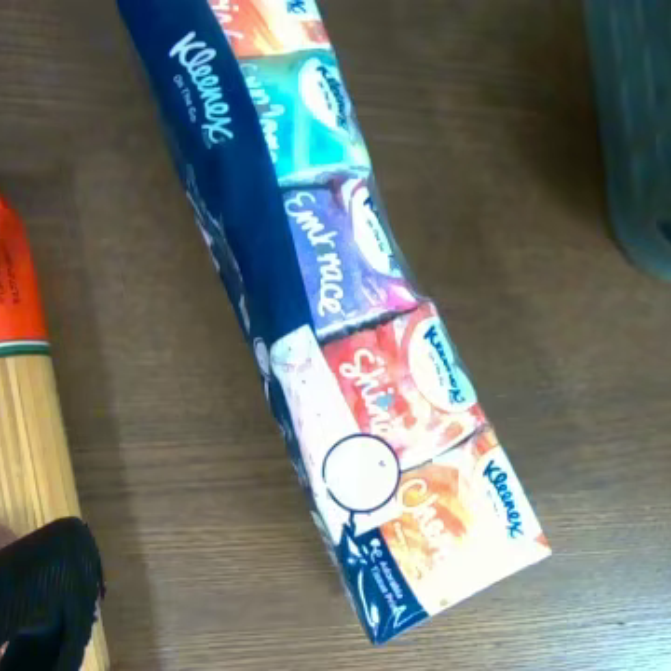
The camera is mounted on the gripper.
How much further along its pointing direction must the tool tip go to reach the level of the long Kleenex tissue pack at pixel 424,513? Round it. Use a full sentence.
The long Kleenex tissue pack at pixel 424,513 lies ahead of the gripper tips, along the gripper axis, by 9 cm.
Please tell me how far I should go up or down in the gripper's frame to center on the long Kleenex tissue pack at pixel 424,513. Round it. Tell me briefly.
It's 8 cm down in the gripper's frame.
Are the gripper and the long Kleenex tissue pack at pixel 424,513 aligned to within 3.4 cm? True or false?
False
